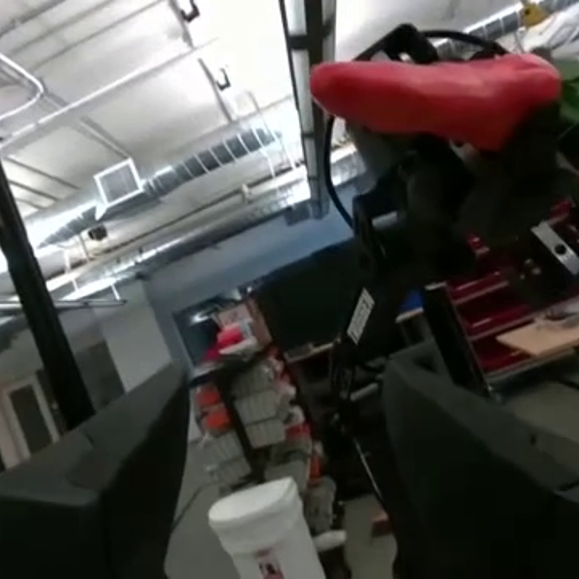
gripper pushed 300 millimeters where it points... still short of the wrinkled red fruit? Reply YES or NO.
NO.
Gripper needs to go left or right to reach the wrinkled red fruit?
Right.
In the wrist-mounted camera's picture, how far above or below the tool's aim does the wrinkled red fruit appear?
61 millimeters up.
